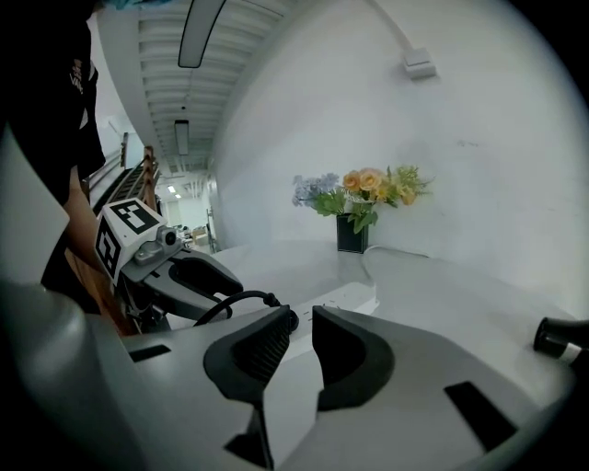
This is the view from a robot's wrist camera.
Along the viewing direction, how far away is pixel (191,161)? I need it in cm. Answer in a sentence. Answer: Pixel (191,161) is at a depth of 246.9 cm.
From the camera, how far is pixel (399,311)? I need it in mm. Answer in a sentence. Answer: In this image, the depth of pixel (399,311) is roughly 182 mm.
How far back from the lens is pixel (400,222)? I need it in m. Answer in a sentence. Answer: Pixel (400,222) appears at a camera distance of 0.374 m.
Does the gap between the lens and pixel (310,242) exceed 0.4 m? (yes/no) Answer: Yes
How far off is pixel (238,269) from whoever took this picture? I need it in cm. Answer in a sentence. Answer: In this image, the depth of pixel (238,269) is roughly 41.8 cm.
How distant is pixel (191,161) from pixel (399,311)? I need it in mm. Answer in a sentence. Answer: The actual distance between pixel (399,311) and pixel (191,161) is close to 3845 mm.
